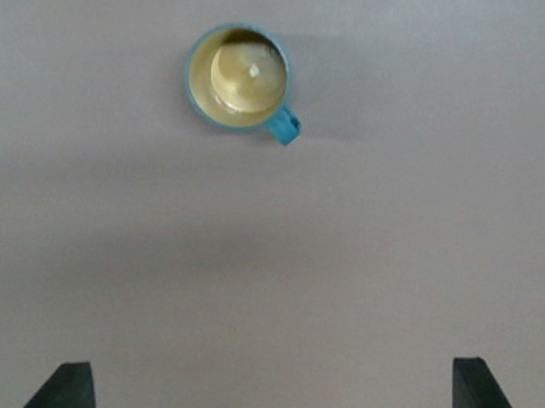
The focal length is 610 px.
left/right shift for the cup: left by 2.1 inches
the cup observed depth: 22.3 inches
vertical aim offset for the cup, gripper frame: up by 3.0 inches
